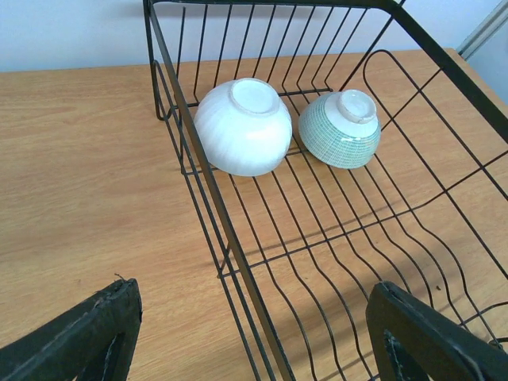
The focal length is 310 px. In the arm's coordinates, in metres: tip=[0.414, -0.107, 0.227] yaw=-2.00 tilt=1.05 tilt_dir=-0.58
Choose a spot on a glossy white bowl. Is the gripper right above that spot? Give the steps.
Glossy white bowl: pixel (242, 119)
Where the gripper would land: (188, 355)
Gap right in the picture ~ 0.020 m
Gap up in the picture ~ 0.208 m
Picture right, in the arm's axes = (cos(yaw), sin(yaw)) = (cos(-2.00), sin(-2.00)) = (-0.416, -0.909)
Picture up, in the arm's axes = (-sin(yaw), cos(yaw)) = (0.909, -0.416)
Move = gap right * picture right + gap up * picture up = 0.020 * (-0.416, -0.909) + 0.208 * (0.909, -0.416) = (0.181, -0.105) m
New position = tip + move = (0.414, -0.107) + (0.181, -0.105) = (0.595, -0.212) m
Distance to move = sqrt(0.181**2 + (-0.105)**2) = 0.209 m
Lined up (within 0.02 m)? 0.209 >= 0.02, so no
